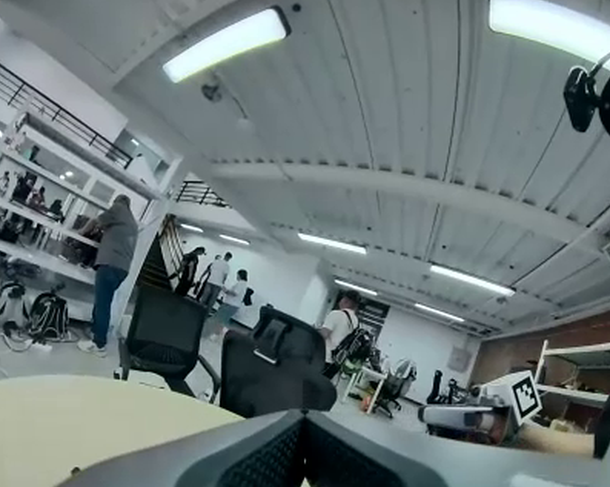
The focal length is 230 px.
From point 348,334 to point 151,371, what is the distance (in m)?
1.76

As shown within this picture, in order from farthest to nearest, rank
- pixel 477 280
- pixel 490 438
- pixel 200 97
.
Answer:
pixel 477 280 → pixel 200 97 → pixel 490 438

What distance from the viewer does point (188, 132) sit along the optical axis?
123.97 inches

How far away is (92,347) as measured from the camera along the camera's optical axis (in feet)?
5.51

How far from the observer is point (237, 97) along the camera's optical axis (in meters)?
2.26

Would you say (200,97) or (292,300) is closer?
(200,97)

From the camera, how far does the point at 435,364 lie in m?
4.15

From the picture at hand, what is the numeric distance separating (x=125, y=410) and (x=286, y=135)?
2733 mm

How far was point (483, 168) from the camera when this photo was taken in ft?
5.80

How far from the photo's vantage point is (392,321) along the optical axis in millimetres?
4770

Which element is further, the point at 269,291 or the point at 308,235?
the point at 269,291

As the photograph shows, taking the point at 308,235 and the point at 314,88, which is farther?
the point at 308,235

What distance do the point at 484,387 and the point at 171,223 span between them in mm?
6879

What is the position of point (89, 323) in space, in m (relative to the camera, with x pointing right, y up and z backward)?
(-2.532, -0.799, -2.011)

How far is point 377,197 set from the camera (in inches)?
114.99

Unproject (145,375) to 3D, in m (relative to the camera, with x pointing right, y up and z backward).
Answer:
(-0.983, -0.755, -1.080)

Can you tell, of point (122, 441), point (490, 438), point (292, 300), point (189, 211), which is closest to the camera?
point (490, 438)

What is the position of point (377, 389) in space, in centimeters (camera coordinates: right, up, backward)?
(125.9, -243.3, -331.9)

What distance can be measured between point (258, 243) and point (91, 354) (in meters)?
3.88

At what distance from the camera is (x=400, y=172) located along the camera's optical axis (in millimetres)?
2354

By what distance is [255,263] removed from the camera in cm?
502.1

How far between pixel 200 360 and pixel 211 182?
3.22 meters

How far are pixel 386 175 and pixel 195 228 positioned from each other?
4721mm
